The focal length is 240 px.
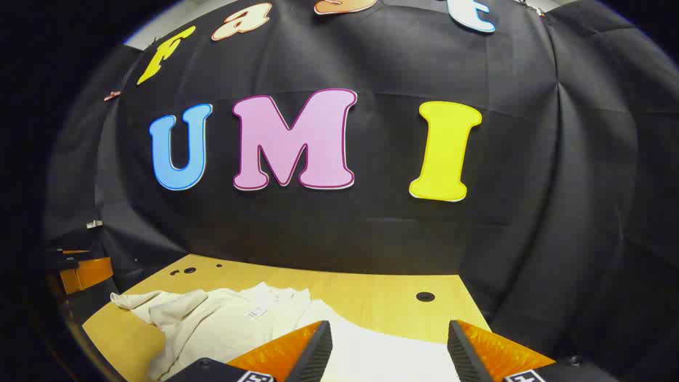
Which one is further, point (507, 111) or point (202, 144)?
point (202, 144)

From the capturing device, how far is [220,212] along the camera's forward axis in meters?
0.728

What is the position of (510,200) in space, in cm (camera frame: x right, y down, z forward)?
(53.4, 1.7, 59.4)

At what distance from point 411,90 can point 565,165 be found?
0.557 meters

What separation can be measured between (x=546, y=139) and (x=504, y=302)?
670mm

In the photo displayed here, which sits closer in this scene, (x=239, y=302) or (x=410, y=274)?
(x=239, y=302)

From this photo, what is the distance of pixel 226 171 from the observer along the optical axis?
0.684 m

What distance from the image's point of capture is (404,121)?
23.54 inches

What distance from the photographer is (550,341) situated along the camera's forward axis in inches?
13.91

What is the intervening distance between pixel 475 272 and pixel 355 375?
0.590 m

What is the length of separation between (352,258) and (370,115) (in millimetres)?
495

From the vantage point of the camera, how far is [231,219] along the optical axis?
0.730m

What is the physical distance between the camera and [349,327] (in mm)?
430

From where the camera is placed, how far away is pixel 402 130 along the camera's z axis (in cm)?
60.4

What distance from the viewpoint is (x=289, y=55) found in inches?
22.89

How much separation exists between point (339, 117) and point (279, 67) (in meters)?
0.269

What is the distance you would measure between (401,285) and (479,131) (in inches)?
22.69

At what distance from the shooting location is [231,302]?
0.546 meters

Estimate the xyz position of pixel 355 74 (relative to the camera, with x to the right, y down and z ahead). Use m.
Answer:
(0.026, -0.374, 0.583)

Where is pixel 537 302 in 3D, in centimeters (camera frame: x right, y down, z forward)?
(62.3, 38.9, 46.2)
